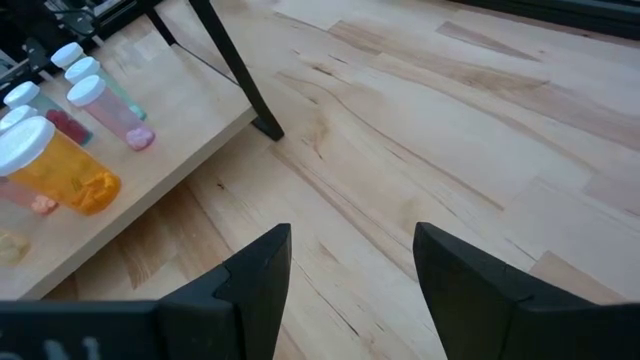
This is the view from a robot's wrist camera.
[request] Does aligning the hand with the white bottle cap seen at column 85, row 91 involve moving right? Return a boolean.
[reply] False
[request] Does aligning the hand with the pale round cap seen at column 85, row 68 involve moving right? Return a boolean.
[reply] False
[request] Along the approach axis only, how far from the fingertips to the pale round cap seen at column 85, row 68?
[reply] 17.7 cm
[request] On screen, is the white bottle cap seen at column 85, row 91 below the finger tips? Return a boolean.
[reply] False
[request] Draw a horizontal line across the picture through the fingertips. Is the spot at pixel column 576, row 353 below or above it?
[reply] Below
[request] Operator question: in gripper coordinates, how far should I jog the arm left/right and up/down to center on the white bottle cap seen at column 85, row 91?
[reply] 18.2 cm left, 3.4 cm up
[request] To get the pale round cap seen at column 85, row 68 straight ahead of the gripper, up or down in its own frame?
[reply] Up
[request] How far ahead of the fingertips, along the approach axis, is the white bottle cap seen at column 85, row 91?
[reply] 14.7 cm
